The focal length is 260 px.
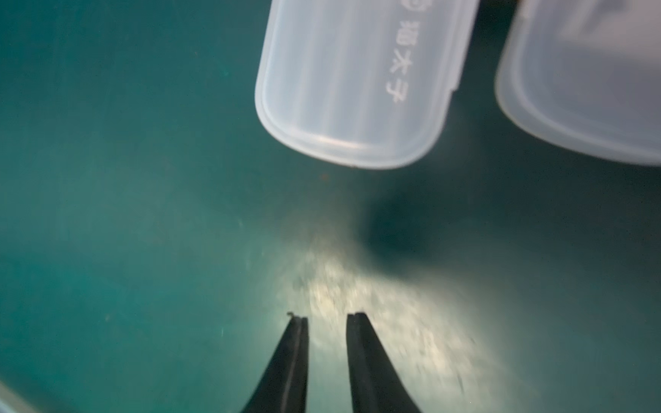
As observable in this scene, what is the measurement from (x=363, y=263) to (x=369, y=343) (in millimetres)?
59

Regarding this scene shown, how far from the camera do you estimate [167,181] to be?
0.527ft

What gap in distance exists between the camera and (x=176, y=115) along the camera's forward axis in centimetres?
15.6

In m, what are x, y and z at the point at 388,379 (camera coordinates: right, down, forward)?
(0.015, 0.041, 0.068)

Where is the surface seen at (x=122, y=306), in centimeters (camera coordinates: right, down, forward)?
(-14.5, 6.5, 17.6)

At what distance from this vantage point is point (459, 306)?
0.130 m

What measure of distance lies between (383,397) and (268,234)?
0.100 m

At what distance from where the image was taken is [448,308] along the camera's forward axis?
0.131 metres

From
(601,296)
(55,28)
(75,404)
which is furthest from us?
(75,404)

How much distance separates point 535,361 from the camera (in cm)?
12.6

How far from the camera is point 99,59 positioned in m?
0.166

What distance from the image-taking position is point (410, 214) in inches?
5.16

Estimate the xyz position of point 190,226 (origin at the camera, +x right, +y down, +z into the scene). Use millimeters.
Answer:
(-89, 12, 159)

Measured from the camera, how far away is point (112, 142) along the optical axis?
168 mm

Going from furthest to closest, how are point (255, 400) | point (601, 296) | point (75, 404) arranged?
point (75, 404) > point (601, 296) > point (255, 400)

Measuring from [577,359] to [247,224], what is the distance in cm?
17.1

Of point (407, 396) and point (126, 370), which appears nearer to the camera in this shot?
point (407, 396)

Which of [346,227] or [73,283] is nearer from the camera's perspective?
[346,227]

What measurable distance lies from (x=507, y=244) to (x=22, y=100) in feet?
1.110

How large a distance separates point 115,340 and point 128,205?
9.1 cm

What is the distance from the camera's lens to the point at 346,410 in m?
0.147

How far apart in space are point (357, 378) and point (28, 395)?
29.8cm

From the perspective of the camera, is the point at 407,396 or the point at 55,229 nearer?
the point at 407,396
